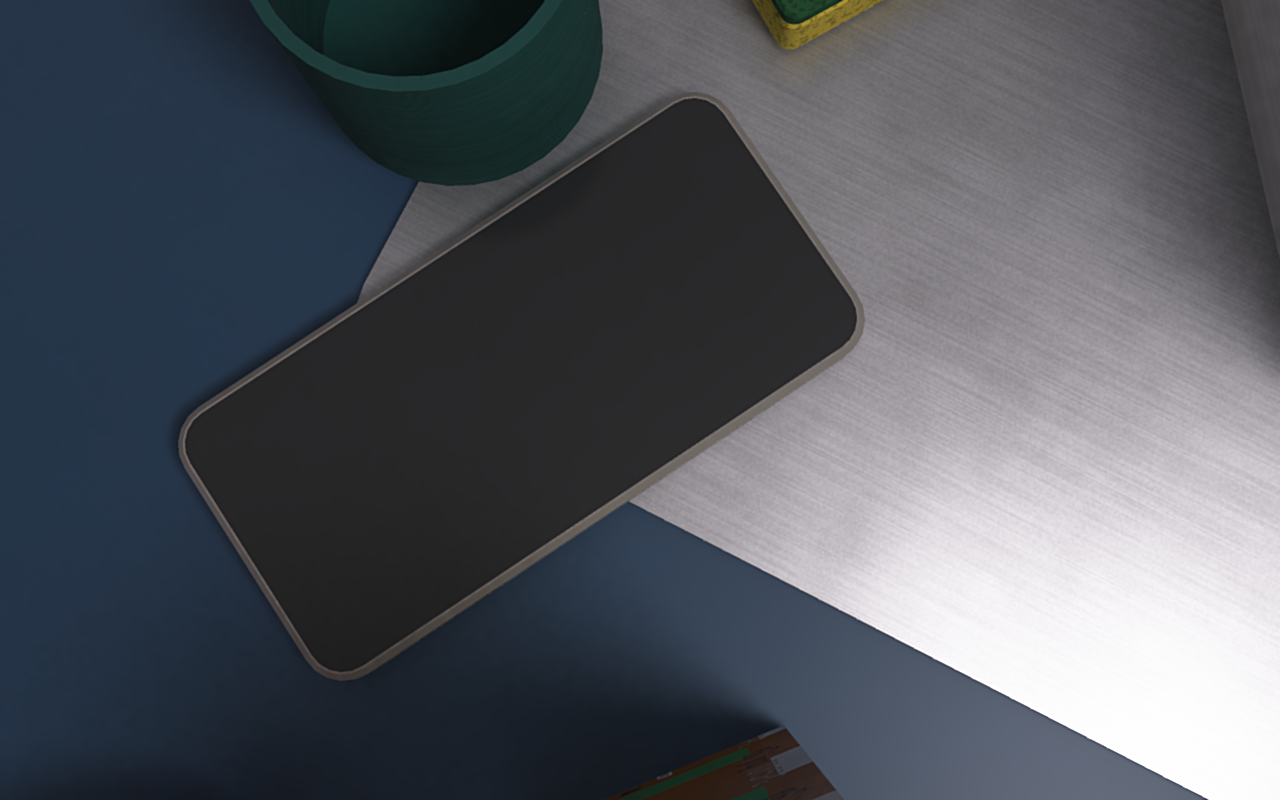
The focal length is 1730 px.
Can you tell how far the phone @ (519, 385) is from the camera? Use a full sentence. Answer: As far as I can tell, the phone @ (519, 385) is 15.9 inches from the camera.
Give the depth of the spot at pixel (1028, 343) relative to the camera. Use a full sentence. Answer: The spot at pixel (1028, 343) appears at a camera distance of 16.2 inches.
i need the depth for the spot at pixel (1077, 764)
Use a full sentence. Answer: The spot at pixel (1077, 764) appears at a camera distance of 15.9 inches.
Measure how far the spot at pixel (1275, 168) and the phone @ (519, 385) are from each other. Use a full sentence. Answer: distance from the spot at pixel (1275, 168) to the phone @ (519, 385) is roughly 7.2 inches
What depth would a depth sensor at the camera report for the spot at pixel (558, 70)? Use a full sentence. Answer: The spot at pixel (558, 70) is at a depth of 14.7 inches.
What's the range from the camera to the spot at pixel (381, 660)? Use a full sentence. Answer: From the viewpoint of this photo, the spot at pixel (381, 660) is 15.7 inches away.
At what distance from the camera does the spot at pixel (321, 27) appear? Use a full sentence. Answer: The camera sees the spot at pixel (321, 27) at a depth of 16.4 inches.
